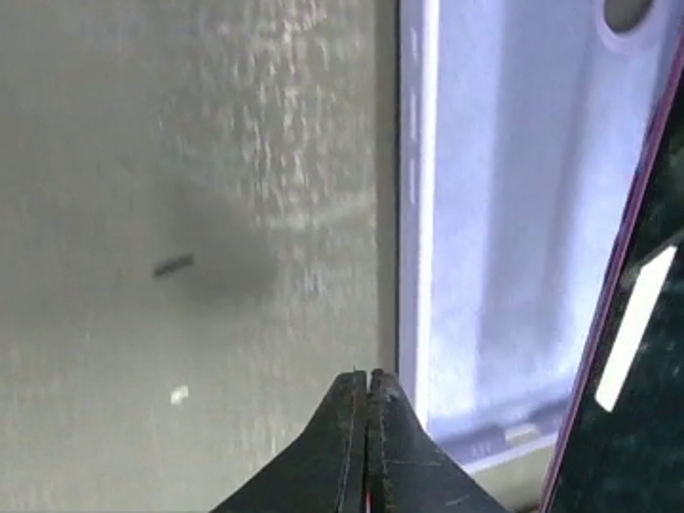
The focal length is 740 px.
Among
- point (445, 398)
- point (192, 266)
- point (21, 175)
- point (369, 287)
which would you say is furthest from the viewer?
point (445, 398)

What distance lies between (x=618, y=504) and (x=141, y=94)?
0.447ft

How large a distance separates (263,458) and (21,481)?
0.06 meters

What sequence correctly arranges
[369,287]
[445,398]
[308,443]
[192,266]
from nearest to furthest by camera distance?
[308,443], [192,266], [369,287], [445,398]

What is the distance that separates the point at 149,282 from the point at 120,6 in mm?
52

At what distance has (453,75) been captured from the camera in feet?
0.52

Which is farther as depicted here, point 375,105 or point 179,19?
point 375,105

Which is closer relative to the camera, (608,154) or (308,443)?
(308,443)

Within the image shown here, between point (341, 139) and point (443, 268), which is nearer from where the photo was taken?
point (341, 139)

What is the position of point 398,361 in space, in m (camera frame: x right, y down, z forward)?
(0.014, 0.027, 0.189)

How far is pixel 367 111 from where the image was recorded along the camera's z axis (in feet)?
0.51

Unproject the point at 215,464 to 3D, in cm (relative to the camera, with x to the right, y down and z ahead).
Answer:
(-3.0, 5.0, 17.7)

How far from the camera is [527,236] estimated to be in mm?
186

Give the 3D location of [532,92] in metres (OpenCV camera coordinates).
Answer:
(0.043, -0.037, 0.169)

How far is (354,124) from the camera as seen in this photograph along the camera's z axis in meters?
0.15

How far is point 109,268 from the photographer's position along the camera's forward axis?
145 millimetres

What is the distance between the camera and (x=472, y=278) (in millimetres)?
184

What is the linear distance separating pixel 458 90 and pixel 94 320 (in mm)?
89

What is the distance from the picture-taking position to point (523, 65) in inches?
6.47

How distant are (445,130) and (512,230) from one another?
0.04 m

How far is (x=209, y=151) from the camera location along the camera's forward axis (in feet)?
0.47

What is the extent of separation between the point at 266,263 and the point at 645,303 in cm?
7.8

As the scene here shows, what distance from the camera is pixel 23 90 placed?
12.6 centimetres
